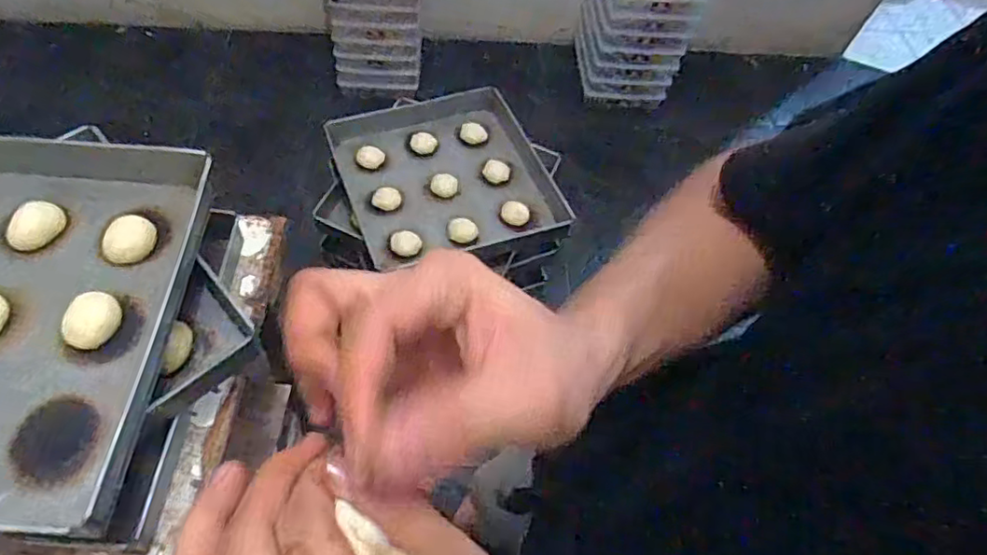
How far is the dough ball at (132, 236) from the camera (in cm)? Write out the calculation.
Endpoints: (100, 239), (158, 239)
Actual size ~ 6.6 cm
Size in pixels = 158 - 100 = 58 px
Focal length ~ 610 px
Distance from the camera = focal length * actual size / size in pixels = 610 * 6.6 / 58 = 69.4 cm
